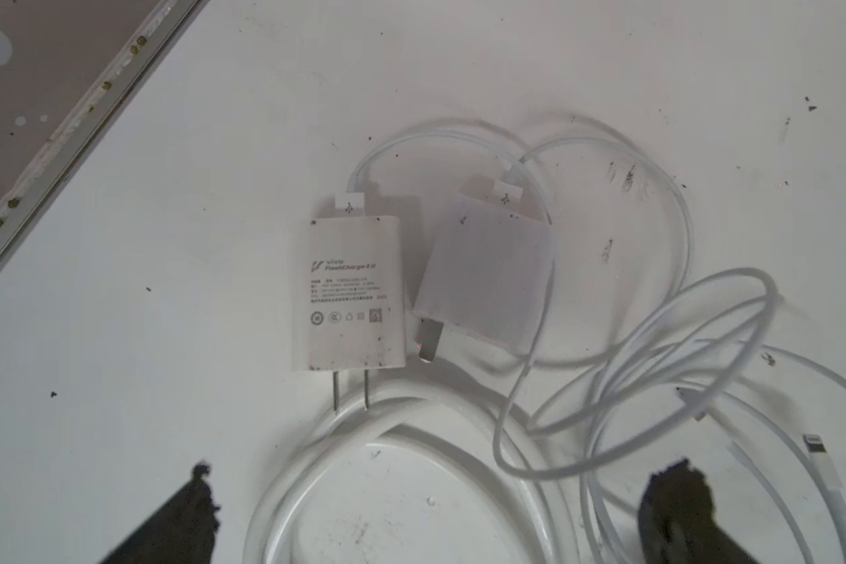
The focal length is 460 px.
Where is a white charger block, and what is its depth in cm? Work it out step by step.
Position in the image: (482, 292)
Edge pixels: (468, 334), (513, 211)
Apparent size = √((513 - 468)² + (334 - 211)²) = 131 px
Real size ≈ 5.1 cm
Distance from the camera = focal length · real size / apparent size = 460 · 5.1 / 131 = 17.9 cm
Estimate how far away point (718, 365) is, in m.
0.21
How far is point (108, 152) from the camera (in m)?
0.22
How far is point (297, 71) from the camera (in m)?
0.23
